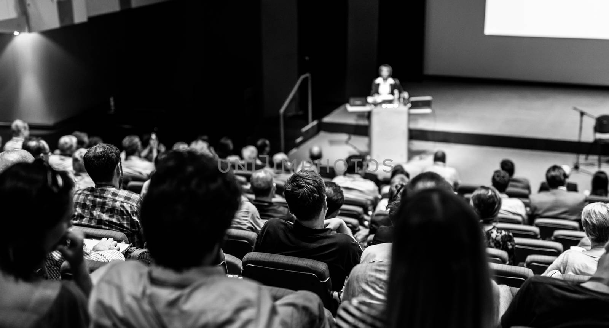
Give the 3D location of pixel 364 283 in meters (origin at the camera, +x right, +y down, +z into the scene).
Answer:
(0.17, 0.34, 1.73)

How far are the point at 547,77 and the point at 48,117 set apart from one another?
877 centimetres

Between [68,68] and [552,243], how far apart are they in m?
7.56

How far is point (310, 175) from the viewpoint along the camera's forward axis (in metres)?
2.97

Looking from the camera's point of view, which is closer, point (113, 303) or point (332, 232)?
point (113, 303)

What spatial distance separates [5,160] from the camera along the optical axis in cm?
265

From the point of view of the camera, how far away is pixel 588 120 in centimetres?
938

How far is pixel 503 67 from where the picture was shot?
1169cm

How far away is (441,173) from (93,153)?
441 cm

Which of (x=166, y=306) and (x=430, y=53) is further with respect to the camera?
(x=430, y=53)

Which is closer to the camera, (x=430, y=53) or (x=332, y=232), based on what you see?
(x=332, y=232)

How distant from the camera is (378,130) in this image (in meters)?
8.40

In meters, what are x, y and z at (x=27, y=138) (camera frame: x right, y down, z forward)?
(-3.03, -0.28, 6.61)

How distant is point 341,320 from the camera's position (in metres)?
1.50

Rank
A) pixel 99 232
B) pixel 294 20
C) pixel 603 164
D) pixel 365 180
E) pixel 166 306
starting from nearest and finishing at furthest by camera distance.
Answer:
pixel 166 306, pixel 99 232, pixel 365 180, pixel 603 164, pixel 294 20

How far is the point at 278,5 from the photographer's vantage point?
33.0 feet

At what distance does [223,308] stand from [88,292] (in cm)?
48

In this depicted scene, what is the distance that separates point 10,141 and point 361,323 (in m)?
5.81

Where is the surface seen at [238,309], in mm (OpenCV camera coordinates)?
(-127, 279, 1156)

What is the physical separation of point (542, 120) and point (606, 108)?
4.25 ft

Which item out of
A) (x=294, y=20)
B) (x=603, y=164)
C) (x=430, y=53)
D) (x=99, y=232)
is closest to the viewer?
(x=99, y=232)

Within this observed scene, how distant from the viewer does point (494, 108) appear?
10.3 m

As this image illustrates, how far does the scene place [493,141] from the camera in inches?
356
